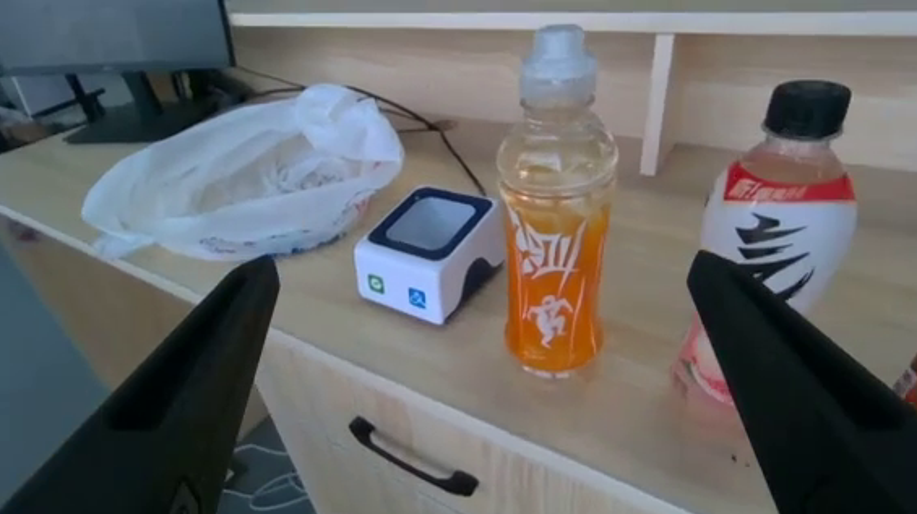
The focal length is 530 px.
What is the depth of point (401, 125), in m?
0.82
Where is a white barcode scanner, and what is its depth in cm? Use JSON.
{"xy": [426, 257], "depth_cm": 42.1}
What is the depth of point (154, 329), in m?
1.25
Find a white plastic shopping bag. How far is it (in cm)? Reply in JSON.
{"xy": [249, 175], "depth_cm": 70.9}
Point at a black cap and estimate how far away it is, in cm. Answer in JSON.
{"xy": [809, 111], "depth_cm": 20.3}
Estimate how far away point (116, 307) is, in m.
1.16
